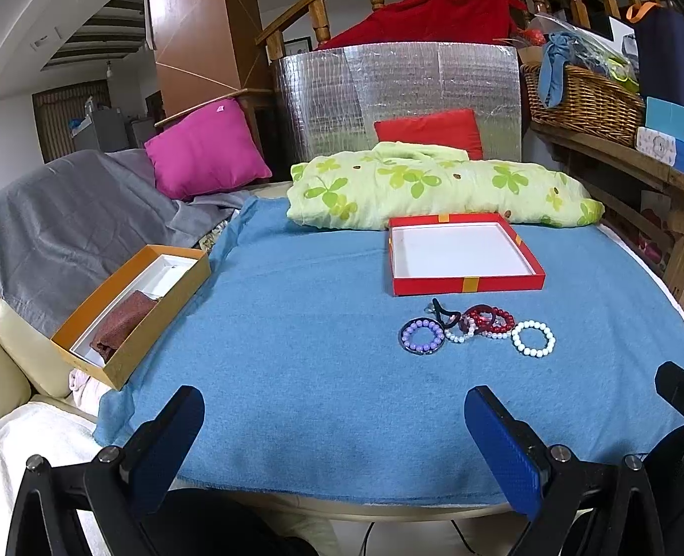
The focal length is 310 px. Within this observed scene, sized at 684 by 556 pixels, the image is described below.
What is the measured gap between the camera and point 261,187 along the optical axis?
3.254ft

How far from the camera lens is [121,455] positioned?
55mm

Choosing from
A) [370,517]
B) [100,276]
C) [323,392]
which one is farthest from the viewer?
[100,276]

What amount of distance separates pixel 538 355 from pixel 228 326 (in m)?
0.46

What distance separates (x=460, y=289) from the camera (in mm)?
448

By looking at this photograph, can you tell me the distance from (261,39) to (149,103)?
4089 mm

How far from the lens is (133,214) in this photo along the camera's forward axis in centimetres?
70.2

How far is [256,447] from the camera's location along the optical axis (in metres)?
0.29

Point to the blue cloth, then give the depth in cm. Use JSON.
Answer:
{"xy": [312, 357], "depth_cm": 39.1}

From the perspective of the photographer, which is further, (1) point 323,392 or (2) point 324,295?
(2) point 324,295

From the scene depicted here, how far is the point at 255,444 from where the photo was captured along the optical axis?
0.964 ft

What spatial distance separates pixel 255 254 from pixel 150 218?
0.37 meters

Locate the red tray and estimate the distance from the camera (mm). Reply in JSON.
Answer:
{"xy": [465, 284], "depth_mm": 441}

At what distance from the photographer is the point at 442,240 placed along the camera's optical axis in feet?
1.97

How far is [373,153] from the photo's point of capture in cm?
93.1

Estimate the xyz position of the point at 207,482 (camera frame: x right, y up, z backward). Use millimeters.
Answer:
(-151, -228, -262)

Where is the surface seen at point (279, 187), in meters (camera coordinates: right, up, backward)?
(-0.206, 0.304, -0.977)

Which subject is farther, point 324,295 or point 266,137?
point 266,137

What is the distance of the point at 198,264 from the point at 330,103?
90.5 cm
